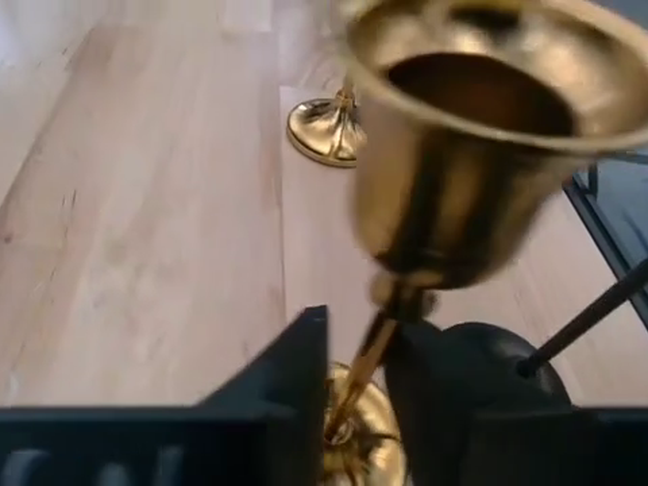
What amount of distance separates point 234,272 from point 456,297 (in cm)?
11.4

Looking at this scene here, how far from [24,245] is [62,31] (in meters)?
0.20

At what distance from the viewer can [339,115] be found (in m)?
0.28

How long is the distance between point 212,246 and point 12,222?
0.309ft

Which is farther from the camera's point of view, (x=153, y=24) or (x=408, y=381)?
(x=153, y=24)

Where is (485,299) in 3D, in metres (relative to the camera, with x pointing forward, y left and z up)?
(0.230, -0.084, -0.029)

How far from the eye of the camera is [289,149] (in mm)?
275

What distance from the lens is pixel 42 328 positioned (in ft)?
0.57

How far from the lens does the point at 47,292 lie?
185 mm

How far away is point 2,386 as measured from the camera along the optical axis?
0.16m

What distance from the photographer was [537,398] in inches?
2.42

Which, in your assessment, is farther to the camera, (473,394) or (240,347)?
(240,347)

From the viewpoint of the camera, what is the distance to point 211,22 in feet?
1.18

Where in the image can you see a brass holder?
[496, 135]

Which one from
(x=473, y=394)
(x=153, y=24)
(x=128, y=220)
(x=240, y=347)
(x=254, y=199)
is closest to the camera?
(x=473, y=394)

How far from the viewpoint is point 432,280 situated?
75 mm

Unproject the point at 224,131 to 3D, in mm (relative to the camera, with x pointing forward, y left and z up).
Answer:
(274, 62, 70)

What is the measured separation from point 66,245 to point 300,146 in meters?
0.14
